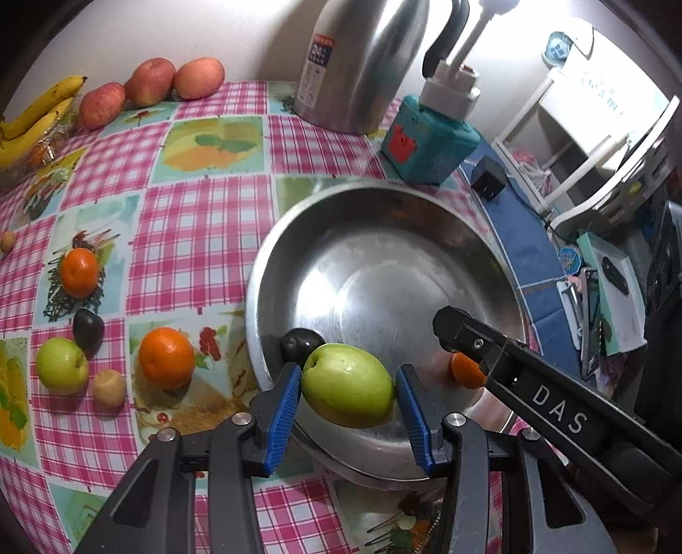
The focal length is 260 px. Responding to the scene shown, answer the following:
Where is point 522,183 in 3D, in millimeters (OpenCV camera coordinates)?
(395, -260, 441)

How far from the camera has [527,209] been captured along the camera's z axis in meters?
0.371

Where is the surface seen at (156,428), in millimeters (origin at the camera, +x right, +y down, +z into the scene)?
(-122, 83, 121)

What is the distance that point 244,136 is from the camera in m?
0.229

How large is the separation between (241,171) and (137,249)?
0.388 ft

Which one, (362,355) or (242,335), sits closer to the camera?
(362,355)

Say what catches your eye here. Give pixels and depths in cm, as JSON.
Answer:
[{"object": "smooth oval green fruit", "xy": [348, 392], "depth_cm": 10.5}]

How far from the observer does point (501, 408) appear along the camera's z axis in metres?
0.175

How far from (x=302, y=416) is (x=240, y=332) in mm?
70

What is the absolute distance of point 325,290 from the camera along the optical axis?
0.192 metres

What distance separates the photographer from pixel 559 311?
29.4 cm

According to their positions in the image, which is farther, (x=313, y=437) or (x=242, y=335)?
(x=242, y=335)

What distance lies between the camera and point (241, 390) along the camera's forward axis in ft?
0.491

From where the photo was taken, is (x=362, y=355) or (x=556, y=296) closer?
(x=362, y=355)

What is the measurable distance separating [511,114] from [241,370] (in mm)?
751

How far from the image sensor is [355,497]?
5.47 inches

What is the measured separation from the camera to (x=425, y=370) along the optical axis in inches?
7.59

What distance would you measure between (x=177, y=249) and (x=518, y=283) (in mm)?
361
